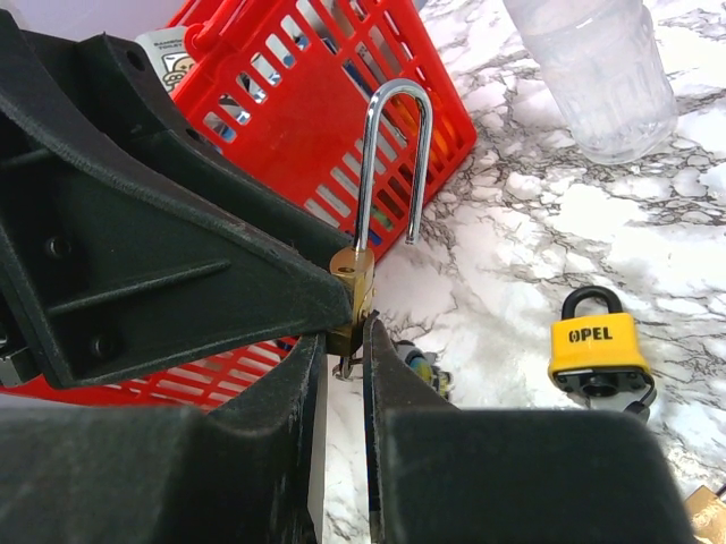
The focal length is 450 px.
Q1. how far away is the spot at [238, 451] from the camera in this shot
Use centimetres.
A1. 4.5

Q2. Would you say the spot at [62, 500] lies more than 5 cm from where the camera is?
A2. no

Q3. If I'm looking through this camera, how far away is the spot at [513, 317]? Use centimetres.
A3. 31.3

Q4. closest to cam between the spot at [233, 337] and the spot at [572, 289]?
A4. spot at [233, 337]

Q5. Tell me how far into the scene the spot at [268, 213] sits, measured from the camera. Use centimetres.
A5. 15.1

